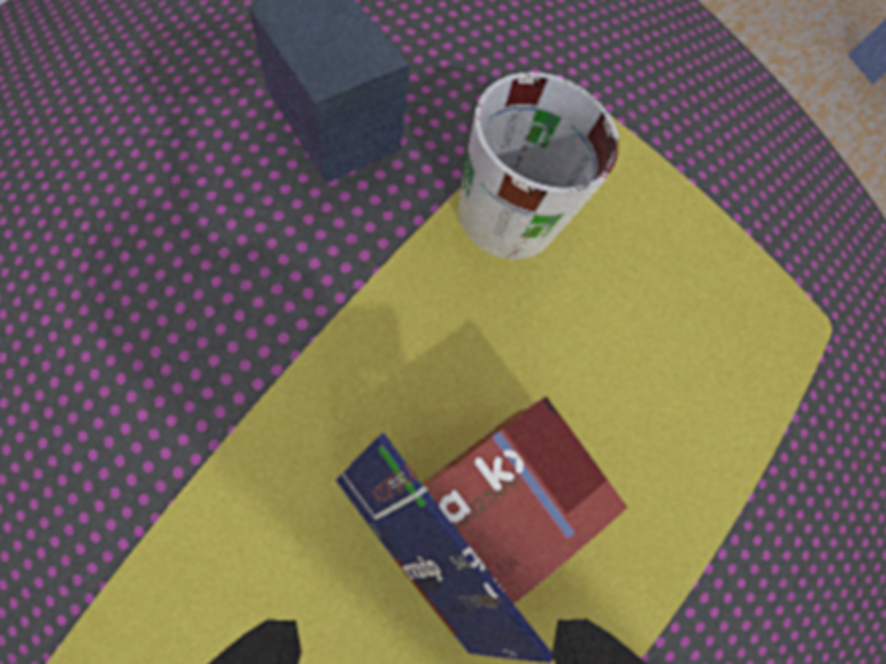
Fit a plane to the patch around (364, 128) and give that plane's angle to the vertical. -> 0 degrees
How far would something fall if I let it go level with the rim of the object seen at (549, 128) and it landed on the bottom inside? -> 8.0 centimetres
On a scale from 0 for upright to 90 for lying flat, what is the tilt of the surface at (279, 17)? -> 90 degrees
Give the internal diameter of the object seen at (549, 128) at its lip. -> 6.2 centimetres
